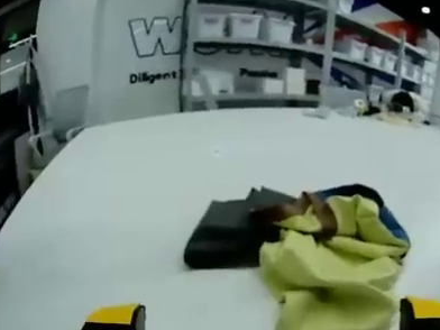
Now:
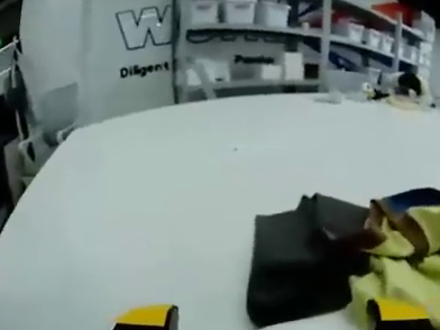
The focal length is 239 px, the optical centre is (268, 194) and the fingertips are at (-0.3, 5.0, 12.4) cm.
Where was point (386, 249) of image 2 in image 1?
[294, 224]
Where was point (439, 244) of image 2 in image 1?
[354, 228]
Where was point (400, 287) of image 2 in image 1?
[293, 251]
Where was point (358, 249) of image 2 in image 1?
[271, 222]
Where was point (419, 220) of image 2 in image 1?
[332, 206]
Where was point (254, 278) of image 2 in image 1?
[194, 236]
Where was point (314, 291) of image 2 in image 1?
[241, 251]
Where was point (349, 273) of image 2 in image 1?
[264, 240]
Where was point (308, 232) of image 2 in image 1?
[244, 211]
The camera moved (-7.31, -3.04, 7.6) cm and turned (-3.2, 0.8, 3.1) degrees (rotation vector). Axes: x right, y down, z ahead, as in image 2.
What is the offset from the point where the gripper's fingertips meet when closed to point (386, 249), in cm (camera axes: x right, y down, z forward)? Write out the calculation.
In image 1: (294, 224)
Lens distortion: too large to triangulate
Depth ≈ 17.9 cm
Right of the camera ≈ 9.9 cm
Down from the camera ≈ 4.6 cm
Offset = (right, down, depth) − fingertips = (9.9, 4.6, 17.9) − (-0.3, 5.0, 12.4) = (10.2, -0.4, 5.5) cm
Between the fingers? no
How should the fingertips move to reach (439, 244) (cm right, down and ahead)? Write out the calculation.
In image 1: (354, 228)
Lens distortion: too large to triangulate
Depth ≈ 18.4 cm
Right of the camera ≈ 16.5 cm
Down from the camera ≈ 4.8 cm
Offset = (right, down, depth) − fingertips = (16.5, 4.8, 18.4) − (-0.3, 5.0, 12.4) = (16.8, -0.2, 6.0) cm
Between the fingers? no
